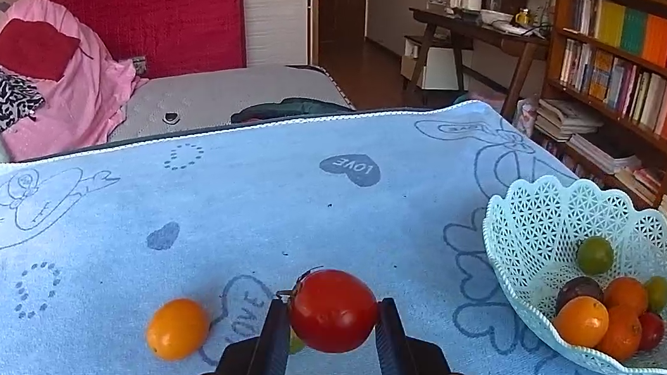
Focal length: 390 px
(1) If this image had been mistakenly mirrored left-to-right, on which side of the orange fruit seen at (179, 325) would the red tomato seen at (334, 311) appear, right or left?
Solution: Left
(2) Moving the orange fruit seen at (179, 325) the least distance sideways to touch a side border, which border, right or left, would it touch?
Solution: Left
(3) If the gripper always grabs whichever remaining object is closest to the camera, would it grab the orange fruit seen at (179, 325) earlier than the red tomato seen at (334, 311)?
Solution: No
